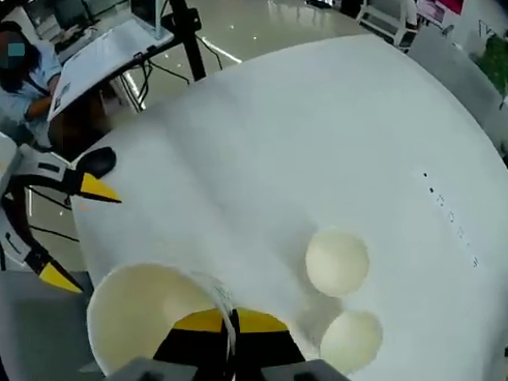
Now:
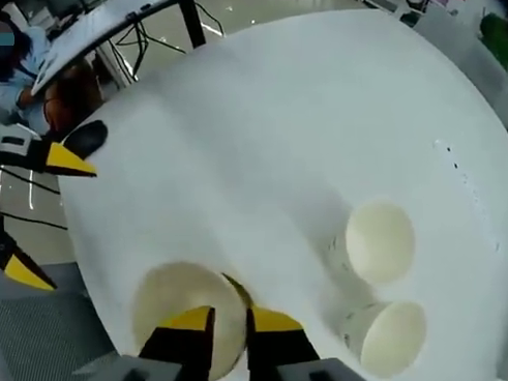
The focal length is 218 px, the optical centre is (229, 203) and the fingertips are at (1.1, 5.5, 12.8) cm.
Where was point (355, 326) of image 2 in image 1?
[317, 330]
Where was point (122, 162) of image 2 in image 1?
[130, 185]
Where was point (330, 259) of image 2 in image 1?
[303, 274]
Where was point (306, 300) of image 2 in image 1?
[281, 307]
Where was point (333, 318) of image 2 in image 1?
[304, 322]
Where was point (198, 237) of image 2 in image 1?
[192, 254]
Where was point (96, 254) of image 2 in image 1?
[109, 265]
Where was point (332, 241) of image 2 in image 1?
[303, 260]
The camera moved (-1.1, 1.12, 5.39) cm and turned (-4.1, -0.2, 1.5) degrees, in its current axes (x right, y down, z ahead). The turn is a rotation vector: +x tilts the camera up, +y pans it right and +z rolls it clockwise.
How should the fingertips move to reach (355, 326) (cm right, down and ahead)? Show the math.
Match in image 1: (317, 330)
Lens distortion: too large to triangulate
Depth by eye ~ 14.4 cm
Right of the camera ~ 11.0 cm
Down from the camera ~ 10.7 cm
From the fingertips = (right, down, depth) - fingertips = (11.0, 10.7, 14.4) - (1.1, 5.5, 12.8) = (9.9, 5.2, 1.6) cm
Between the fingers? no
